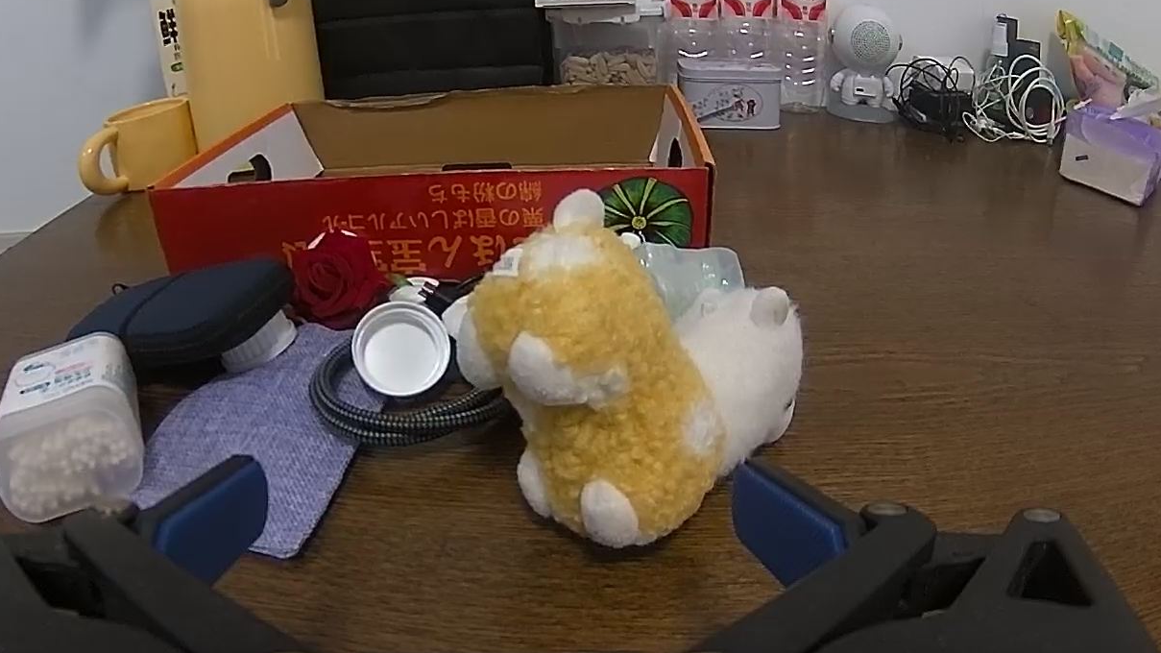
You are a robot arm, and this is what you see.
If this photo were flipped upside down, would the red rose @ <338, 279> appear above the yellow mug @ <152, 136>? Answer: yes
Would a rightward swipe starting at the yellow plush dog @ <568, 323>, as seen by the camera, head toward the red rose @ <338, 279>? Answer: no
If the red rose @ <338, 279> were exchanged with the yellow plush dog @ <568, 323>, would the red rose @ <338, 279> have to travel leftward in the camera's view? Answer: no
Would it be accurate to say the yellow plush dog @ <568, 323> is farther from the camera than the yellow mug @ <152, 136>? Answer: no
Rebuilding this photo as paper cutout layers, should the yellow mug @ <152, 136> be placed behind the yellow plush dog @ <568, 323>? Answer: yes
